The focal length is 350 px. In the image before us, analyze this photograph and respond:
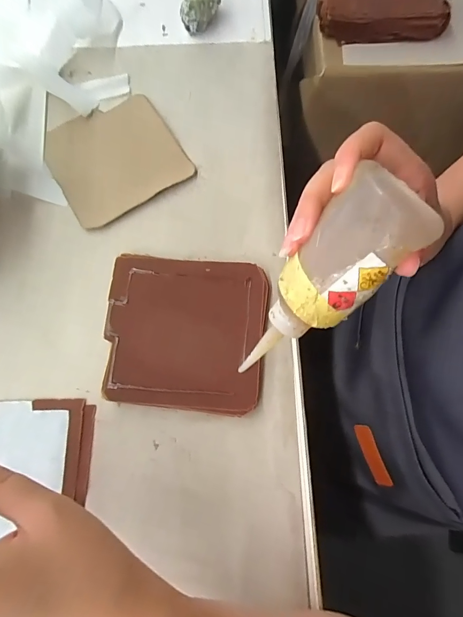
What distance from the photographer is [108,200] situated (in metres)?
0.341

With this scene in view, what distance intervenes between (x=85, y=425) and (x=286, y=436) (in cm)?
16.6

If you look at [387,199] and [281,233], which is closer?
[387,199]

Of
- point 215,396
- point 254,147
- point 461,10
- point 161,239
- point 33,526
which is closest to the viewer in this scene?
point 33,526

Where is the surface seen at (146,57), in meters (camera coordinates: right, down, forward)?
(-0.096, -0.284, 0.392)

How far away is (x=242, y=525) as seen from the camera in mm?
262

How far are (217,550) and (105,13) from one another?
21.44 inches

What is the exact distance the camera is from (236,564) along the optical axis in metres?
0.254

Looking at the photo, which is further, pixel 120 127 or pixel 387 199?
pixel 120 127

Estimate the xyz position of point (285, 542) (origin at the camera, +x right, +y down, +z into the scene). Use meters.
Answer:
(0.040, 0.173, 0.257)

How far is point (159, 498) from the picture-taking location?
268 millimetres

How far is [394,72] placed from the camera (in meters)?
0.412

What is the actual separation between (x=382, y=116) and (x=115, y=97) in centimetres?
33.2

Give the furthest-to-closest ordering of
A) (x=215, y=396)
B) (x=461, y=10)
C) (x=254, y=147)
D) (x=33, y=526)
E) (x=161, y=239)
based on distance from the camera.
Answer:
(x=461, y=10), (x=254, y=147), (x=161, y=239), (x=215, y=396), (x=33, y=526)

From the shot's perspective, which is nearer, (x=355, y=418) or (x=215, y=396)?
(x=215, y=396)

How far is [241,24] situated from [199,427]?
45.7 centimetres

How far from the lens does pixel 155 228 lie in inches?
13.11

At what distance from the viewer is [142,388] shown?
0.287 meters

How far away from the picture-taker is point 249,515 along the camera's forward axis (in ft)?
0.869

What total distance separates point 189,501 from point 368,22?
0.538 metres

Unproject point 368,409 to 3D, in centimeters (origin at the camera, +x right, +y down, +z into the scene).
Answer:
(14.1, 10.4, 35.7)

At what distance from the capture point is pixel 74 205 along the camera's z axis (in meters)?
0.342

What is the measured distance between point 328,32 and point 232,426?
0.462 metres
